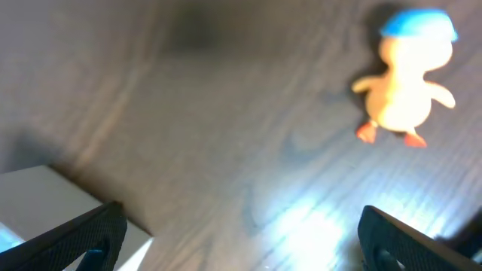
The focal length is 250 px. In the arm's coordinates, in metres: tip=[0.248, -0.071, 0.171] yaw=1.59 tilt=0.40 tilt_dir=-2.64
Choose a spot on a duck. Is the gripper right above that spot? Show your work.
Duck: pixel (419, 33)
Going straight down, the gripper lands at: (270, 152)
Error right in the picture: about 0.122 m
Error up in the picture: about 0.110 m
Picture right, in the arm's axes = (cos(yaw), sin(yaw)) = (cos(1.59), sin(1.59)) = (-0.019, 1.000)
Picture up, in the arm's axes = (-sin(yaw), cos(yaw)) = (-1.000, -0.019)
Move = error right * picture right + error up * picture up = 0.122 * (-0.019, 1.000) + 0.110 * (-1.000, -0.019) = (-0.112, 0.120) m
New position = tip + move = (0.248, -0.071) + (-0.112, 0.120) = (0.136, 0.049) m
Length of the move = sqrt((-0.112)^2 + 0.120^2) = 0.164 m
Lined up (within 0.02 m)? 0.164 >= 0.02, so no
